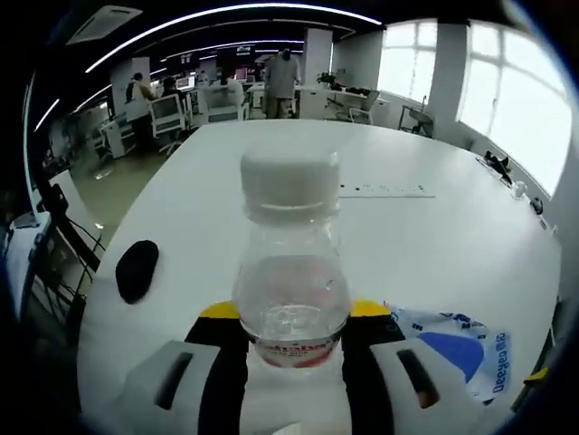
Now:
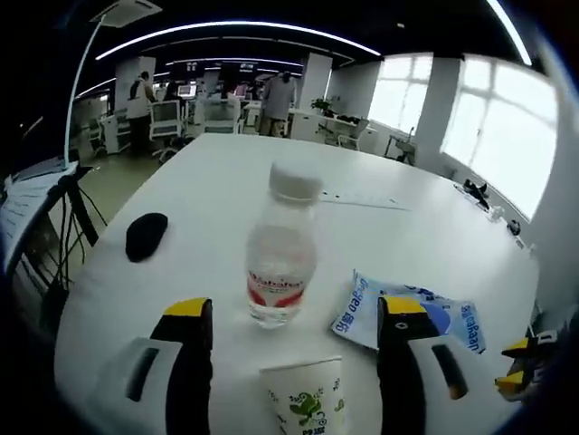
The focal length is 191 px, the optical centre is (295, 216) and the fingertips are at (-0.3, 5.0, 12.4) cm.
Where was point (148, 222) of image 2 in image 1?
[136, 257]
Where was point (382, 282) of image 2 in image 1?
[415, 311]
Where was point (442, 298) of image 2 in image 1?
[479, 325]
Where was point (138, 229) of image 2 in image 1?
[127, 267]
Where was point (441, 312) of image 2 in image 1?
[474, 343]
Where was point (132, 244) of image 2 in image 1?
[123, 285]
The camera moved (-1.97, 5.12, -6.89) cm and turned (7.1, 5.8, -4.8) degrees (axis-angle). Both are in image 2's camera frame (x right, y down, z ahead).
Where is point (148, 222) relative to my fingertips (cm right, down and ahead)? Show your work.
Match in image 1: (136, 257)
Lens distortion: too large to triangulate
Depth by eye ≈ 24.0 cm
Right of the camera ≈ -23.5 cm
Down from the camera ≈ 1.0 cm
Offset = (right, down, depth) - fingertips = (-23.5, 1.0, 24.0) - (-0.3, 5.0, 12.4) = (-23.2, -4.0, 11.6) cm
If I closed now, would that point be between the fingertips? no
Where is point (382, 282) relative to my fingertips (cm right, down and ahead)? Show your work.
Match in image 1: (415, 311)
Lens distortion: too large to triangulate
Depth by eye ≈ 24.6 cm
Right of the camera ≈ 12.7 cm
Down from the camera ≈ 9.6 cm
Offset = (right, down, depth) - fingertips = (12.7, 9.6, 24.6) - (-0.3, 5.0, 12.4) = (13.0, 4.6, 12.2) cm
If I closed now, would that point be between the fingertips? no
